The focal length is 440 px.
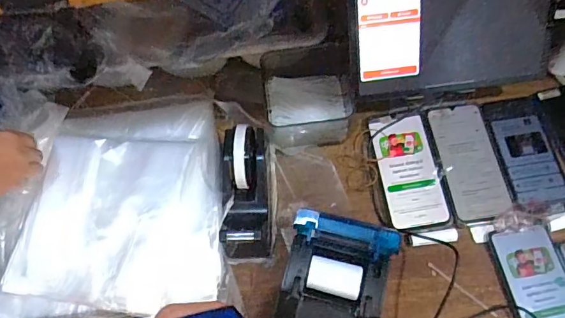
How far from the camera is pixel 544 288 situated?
524mm

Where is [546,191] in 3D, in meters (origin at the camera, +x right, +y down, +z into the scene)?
(0.337, 0.041, 0.567)

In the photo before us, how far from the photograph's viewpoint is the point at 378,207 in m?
0.581

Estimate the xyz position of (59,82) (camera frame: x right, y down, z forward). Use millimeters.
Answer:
(-285, -98, 569)

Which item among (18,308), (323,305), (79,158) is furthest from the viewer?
(79,158)

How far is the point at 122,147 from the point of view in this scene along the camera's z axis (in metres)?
0.600

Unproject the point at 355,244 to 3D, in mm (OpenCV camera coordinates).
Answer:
(75, 88, 457)

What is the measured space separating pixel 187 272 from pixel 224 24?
12.96 inches

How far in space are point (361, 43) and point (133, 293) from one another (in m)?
0.404

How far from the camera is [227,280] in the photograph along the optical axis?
554mm

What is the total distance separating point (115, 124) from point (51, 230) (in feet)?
0.561

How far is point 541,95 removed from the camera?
62.2 cm

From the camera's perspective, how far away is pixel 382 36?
1.802 feet

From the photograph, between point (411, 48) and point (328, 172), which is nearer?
point (411, 48)

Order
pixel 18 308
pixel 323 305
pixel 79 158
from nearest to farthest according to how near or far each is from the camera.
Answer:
pixel 323 305 → pixel 18 308 → pixel 79 158

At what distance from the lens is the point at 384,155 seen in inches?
23.66

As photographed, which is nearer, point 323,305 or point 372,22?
point 323,305

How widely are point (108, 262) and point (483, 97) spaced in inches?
20.90

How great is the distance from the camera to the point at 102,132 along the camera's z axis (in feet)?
2.073

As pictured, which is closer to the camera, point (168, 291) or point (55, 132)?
point (168, 291)

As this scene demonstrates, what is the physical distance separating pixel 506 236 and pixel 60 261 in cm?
54.2

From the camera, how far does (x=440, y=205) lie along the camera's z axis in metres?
0.565

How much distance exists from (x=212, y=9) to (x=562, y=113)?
50.0 centimetres
